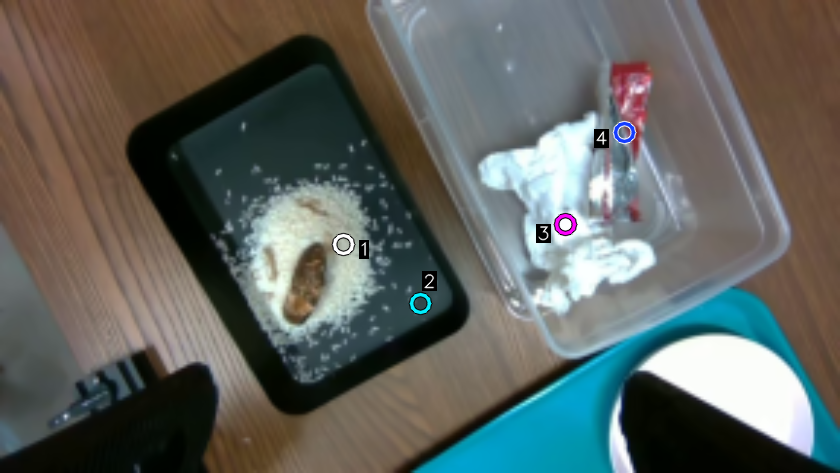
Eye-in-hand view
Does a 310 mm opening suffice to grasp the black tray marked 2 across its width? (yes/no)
yes
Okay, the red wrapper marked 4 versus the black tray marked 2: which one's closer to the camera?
red wrapper
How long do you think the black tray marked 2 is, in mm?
282
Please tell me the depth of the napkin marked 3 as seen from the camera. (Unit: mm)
337
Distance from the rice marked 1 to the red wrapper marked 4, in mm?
249
